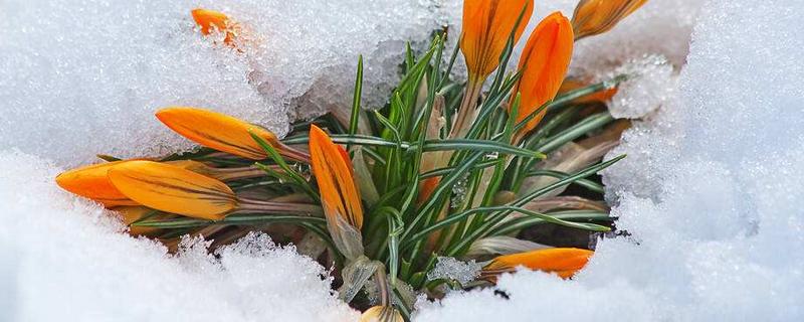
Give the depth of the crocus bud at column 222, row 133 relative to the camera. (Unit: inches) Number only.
12
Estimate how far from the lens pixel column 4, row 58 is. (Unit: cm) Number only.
32
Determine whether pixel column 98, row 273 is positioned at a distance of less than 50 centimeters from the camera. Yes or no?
yes
